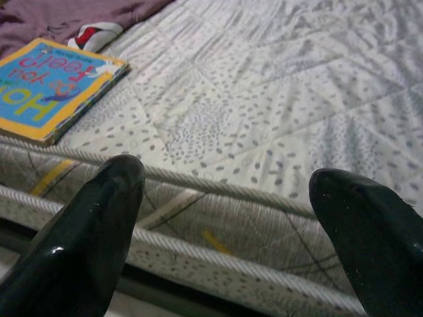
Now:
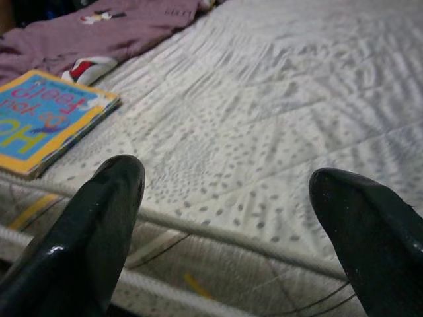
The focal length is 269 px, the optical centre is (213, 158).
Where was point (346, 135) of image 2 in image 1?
[365, 91]
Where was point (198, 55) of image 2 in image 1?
[206, 17]
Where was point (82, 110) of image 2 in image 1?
[92, 77]
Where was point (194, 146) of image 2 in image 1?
[207, 108]
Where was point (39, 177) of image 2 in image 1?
[56, 143]
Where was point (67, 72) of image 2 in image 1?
[73, 39]
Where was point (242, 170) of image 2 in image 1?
[257, 130]
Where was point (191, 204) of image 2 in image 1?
[207, 164]
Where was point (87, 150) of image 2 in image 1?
[100, 117]
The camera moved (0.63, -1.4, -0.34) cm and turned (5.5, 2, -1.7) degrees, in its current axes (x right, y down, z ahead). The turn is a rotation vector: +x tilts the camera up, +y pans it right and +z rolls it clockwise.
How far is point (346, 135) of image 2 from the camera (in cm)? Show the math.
Same point in image 1: (365, 91)
Lens distortion: small
Without the rotation = (365, 91) rotated by (-5.5, -2, 1.7) degrees = (352, 123)
Shift in y = 123 - 135 = -12 px
Pixels from centre = 123 - 158 = -35 px
Depth = (focal length × move down - pixels from centre × move ahead) / shift = (269 × (-1.4) - (-35) × (-0.34)) / (-12) = (-376.6 - 11.9) / (-12) = -388.5 / (-12) = 32.4 cm
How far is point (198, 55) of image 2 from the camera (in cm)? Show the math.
Same point in image 1: (206, 17)
Lens distortion: small
Without the rotation = (206, 17) rotated by (-5.5, -2, 1.7) degrees = (201, 48)
Shift in y = 48 - 55 = -7 px, too small to triangulate
Depth ≈ 54.8 cm
